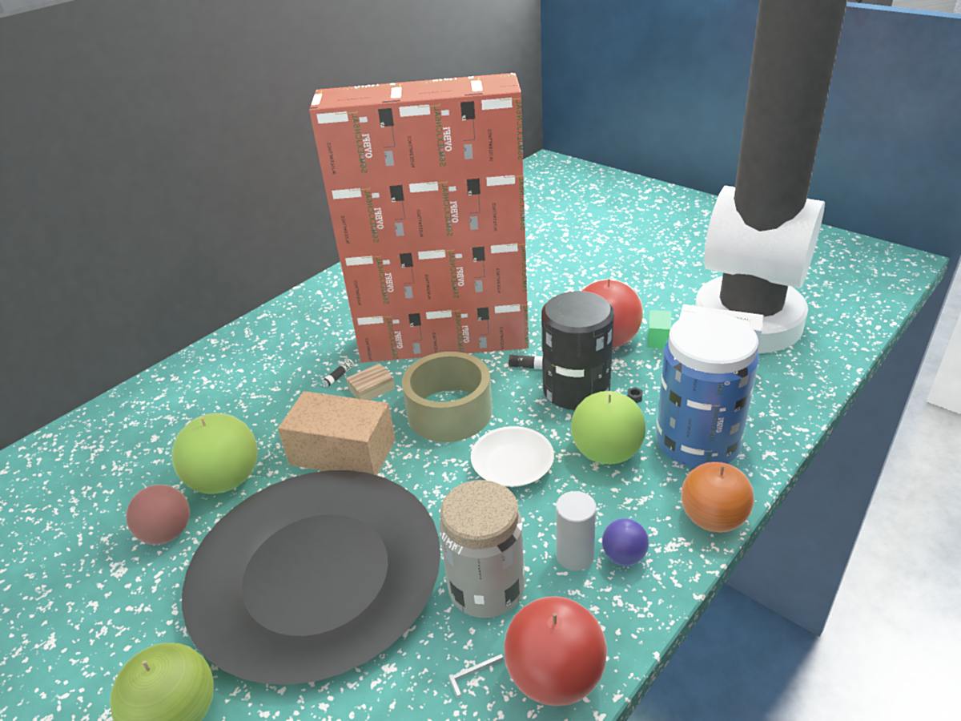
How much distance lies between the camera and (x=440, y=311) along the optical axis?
872mm

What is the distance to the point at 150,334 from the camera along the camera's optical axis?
91.6cm

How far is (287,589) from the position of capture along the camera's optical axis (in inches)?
25.90

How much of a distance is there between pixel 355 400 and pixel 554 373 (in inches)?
8.18

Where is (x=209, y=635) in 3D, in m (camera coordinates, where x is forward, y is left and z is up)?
(0.617, 0.219, -0.222)

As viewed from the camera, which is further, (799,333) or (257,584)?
(799,333)

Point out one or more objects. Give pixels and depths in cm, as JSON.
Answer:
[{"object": "bowl", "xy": [512, 456], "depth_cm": 76.7}, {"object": "plate", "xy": [311, 577], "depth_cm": 66.6}]

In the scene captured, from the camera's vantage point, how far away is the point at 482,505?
1.930 feet

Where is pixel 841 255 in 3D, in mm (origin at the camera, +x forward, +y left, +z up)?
(1031, -488, 141)

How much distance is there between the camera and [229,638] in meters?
0.615

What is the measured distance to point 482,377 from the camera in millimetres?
799

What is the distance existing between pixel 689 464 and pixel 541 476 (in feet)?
0.473

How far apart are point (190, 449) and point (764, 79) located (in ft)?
2.091

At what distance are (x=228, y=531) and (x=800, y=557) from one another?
1.162 m

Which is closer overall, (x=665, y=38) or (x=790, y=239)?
(x=790, y=239)

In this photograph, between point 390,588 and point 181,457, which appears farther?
point 181,457

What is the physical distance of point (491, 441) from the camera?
775 millimetres

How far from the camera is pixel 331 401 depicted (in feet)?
2.547
